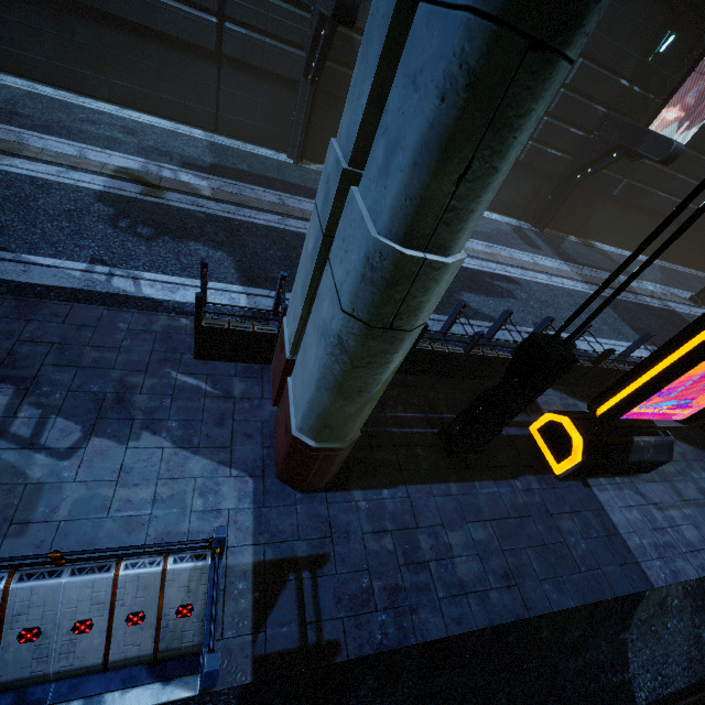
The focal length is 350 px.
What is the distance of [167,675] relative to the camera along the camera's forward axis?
121 inches

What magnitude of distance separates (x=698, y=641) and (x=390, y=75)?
31.5 ft

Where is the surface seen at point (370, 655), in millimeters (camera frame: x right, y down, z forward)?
(198, 3306, 3840)

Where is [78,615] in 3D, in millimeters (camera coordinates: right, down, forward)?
(-2225, 2135, 2865)

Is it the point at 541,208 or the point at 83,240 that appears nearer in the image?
the point at 83,240

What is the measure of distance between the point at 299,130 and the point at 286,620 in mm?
13824

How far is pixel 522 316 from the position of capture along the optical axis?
10328mm

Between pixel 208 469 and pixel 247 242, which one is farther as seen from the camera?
pixel 247 242

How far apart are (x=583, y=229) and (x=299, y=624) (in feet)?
71.6

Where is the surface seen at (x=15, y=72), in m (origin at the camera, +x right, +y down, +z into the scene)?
(-10.07, -8.39, 10.55)

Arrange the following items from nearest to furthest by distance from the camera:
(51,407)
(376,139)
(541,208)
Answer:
(376,139)
(51,407)
(541,208)

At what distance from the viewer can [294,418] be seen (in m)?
3.97

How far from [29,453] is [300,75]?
12969 mm

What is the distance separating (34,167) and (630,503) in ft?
45.9

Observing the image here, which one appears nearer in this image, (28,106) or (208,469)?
(208,469)

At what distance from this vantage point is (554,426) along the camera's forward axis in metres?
6.36

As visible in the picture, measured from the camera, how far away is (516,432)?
6.84m

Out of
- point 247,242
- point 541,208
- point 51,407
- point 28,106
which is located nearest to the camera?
point 51,407

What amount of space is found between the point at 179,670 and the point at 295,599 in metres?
1.19

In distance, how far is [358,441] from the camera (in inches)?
219

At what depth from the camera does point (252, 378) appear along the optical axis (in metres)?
5.74

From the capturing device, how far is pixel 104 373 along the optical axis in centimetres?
497

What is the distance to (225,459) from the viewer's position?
4.68 m
